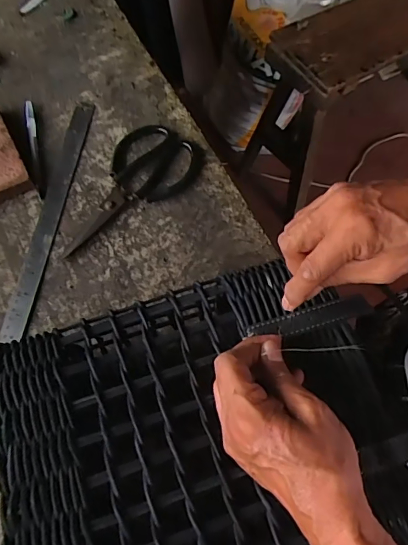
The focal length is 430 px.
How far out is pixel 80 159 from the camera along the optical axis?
56.4cm

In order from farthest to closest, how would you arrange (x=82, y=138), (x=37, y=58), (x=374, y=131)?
(x=374, y=131) > (x=37, y=58) > (x=82, y=138)

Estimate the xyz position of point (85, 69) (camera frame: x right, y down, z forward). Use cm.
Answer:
(-17.1, -29.3, 62.4)

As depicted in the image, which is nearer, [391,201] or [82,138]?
[391,201]

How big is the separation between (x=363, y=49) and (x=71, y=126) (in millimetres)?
746

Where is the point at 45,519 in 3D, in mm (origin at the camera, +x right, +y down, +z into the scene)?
(-108, 170, 297)

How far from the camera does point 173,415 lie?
1.068 ft

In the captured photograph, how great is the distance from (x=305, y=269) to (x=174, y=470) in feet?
0.560

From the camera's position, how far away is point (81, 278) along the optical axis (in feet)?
1.641

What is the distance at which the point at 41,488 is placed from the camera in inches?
11.92

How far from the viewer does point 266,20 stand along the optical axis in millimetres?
1167

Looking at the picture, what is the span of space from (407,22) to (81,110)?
888 mm

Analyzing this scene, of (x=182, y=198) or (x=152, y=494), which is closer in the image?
(x=152, y=494)

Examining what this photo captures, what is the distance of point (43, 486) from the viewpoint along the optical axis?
0.304m

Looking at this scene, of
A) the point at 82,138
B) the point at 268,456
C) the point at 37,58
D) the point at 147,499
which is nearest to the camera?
the point at 268,456

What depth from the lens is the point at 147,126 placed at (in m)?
0.580

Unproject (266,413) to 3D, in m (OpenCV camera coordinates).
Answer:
(0.038, 0.085, 0.261)

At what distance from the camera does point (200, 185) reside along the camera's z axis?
54.9cm

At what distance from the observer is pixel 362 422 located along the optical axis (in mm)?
320

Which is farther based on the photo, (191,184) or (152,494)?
(191,184)

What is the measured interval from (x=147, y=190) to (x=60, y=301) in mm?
170

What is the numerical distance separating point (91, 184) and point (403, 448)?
0.442 m

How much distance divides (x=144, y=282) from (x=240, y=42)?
993 mm
